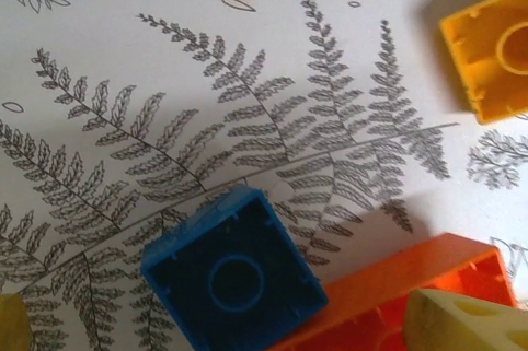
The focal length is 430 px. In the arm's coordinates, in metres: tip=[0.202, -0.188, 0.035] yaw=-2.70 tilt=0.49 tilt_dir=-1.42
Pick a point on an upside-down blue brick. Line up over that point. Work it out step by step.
Upside-down blue brick: pixel (234, 282)
Spot straight below the gripper: (212, 305)
Offset right in the picture ≈ 0.006 m
Offset up in the picture ≈ 0.005 m
Picture right, in the arm's axes = (cos(yaw), sin(yaw)) = (cos(-2.70), sin(-2.70)) = (-0.904, -0.427)
Picture up, in the arm's axes = (-sin(yaw), cos(yaw)) = (0.427, -0.904)
Move = offset right · picture right + offset up · picture up = 0.006 · (-0.904, -0.427) + 0.005 · (0.427, -0.904) = (-0.003, -0.007) m
Target = tip + move = (0.202, -0.188) + (-0.003, -0.007) = (0.199, -0.195) m
Distance to move = √((-0.003)² + (-0.007)²) = 0.008 m
Lined up before the move (within 0.02 m)? 0.008 < 0.02, so yes
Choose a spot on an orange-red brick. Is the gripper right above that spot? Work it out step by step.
Orange-red brick: pixel (380, 342)
Spot straight below the gripper: (212, 305)
Offset right in the picture ≈ 0.040 m
Offset up in the picture ≈ -0.010 m
Picture right, in the arm's axes = (cos(yaw), sin(yaw)) = (cos(-2.70), sin(-2.70)) = (-0.904, -0.427)
Picture up, in the arm's axes = (-sin(yaw), cos(yaw)) = (0.427, -0.904)
Move = offset right · picture right + offset up · picture up = 0.040 · (-0.904, -0.427) + (-0.010) · (0.427, -0.904) = (-0.040, -0.008) m
Target = tip + move = (0.202, -0.188) + (-0.040, -0.008) = (0.162, -0.196) m
Distance to move = √((-0.040)² + (-0.008)²) = 0.041 m
Lined up (within 0.02 m)? 0.041 ≥ 0.02, so no
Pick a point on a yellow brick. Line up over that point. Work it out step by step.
Yellow brick: pixel (500, 51)
Spot straight below the gripper: (212, 305)
Offset right in the picture ≈ 0.078 m
Offset up in the picture ≈ 0.062 m
Picture right, in the arm's axes = (cos(yaw), sin(yaw)) = (cos(-2.70), sin(-2.70)) = (-0.904, -0.427)
Picture up, in the arm's axes = (-sin(yaw), cos(yaw)) = (0.427, -0.904)
Move = offset right · picture right + offset up · picture up = 0.078 · (-0.904, -0.427) + 0.062 · (0.427, -0.904) = (-0.044, -0.089) m
Target = tip + move = (0.202, -0.188) + (-0.044, -0.089) = (0.158, -0.277) m
Distance to move = √((-0.044)² + (-0.089)²) = 0.099 m
Lined up before the move (within 0.02 m)? 0.099 ≥ 0.02, so no
